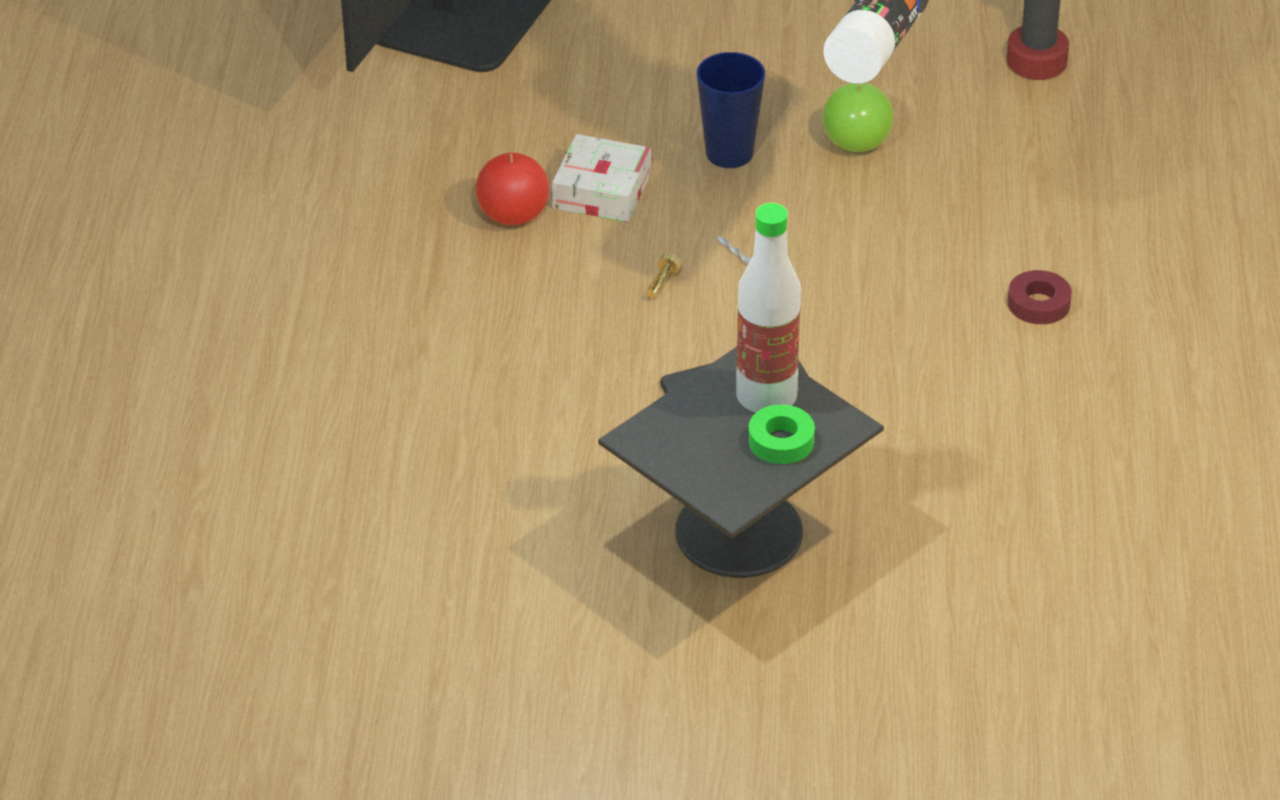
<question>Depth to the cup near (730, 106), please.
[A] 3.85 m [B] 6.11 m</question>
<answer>A</answer>
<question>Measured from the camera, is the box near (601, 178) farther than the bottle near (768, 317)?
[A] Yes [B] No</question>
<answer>A</answer>
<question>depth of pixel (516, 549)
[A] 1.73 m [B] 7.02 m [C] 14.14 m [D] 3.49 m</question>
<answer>D</answer>
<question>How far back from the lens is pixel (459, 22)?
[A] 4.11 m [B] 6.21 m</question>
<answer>A</answer>
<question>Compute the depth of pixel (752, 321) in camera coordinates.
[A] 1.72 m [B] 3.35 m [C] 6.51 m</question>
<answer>B</answer>
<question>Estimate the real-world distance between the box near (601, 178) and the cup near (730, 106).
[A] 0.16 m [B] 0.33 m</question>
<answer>A</answer>
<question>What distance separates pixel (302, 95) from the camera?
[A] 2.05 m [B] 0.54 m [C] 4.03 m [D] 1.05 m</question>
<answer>C</answer>
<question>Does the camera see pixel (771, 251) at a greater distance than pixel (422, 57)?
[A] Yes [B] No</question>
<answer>B</answer>
